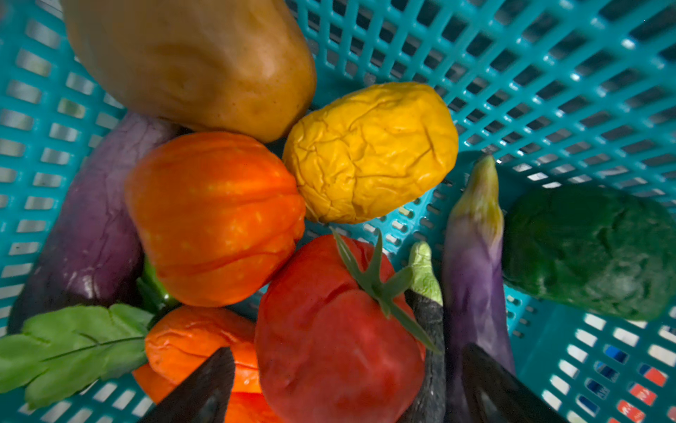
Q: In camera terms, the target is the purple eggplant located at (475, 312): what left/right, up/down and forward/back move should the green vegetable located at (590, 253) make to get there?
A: 3.4 cm left, 3.0 cm down and 2.2 cm forward
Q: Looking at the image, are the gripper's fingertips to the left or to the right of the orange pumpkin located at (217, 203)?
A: Right
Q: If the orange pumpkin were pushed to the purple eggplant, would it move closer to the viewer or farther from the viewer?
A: Farther
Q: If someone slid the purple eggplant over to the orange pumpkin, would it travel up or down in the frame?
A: Up
